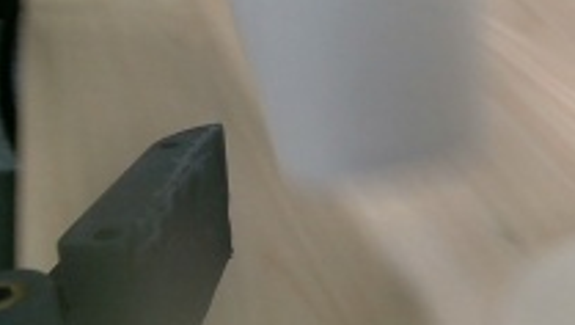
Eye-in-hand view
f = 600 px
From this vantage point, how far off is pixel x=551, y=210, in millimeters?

Around 213 mm.

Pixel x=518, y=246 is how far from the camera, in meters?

Around 0.200 m.

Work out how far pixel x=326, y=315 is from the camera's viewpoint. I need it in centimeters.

Around 18.6 cm.

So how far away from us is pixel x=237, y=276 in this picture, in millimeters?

Around 199 mm.

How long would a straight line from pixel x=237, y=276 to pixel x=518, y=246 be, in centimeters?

Around 9.6 cm.

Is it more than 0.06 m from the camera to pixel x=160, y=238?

Yep.

